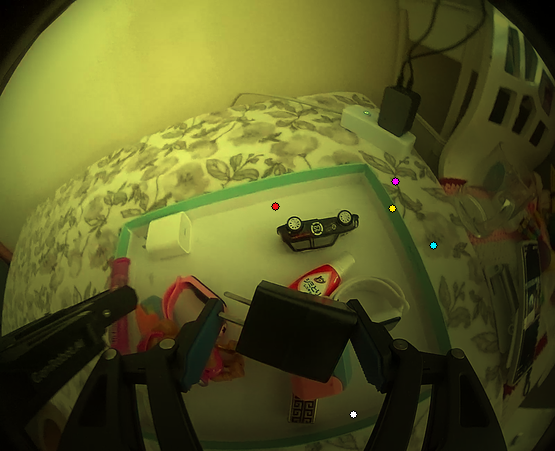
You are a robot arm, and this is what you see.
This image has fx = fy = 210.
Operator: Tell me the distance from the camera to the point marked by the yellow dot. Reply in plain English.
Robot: About 18.0 cm.
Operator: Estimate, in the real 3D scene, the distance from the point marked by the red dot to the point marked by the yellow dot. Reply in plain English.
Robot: Around 11.7 cm.
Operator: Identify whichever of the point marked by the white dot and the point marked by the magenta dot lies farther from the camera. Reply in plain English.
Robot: It would be the point marked by the magenta dot.
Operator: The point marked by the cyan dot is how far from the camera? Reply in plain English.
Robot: 18.4 cm from the camera.
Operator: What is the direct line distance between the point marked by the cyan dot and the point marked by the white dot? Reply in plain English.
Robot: Best guess: 18.0 cm.
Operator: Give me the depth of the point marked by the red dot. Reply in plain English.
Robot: It's roughly 22.0 cm from the lens.
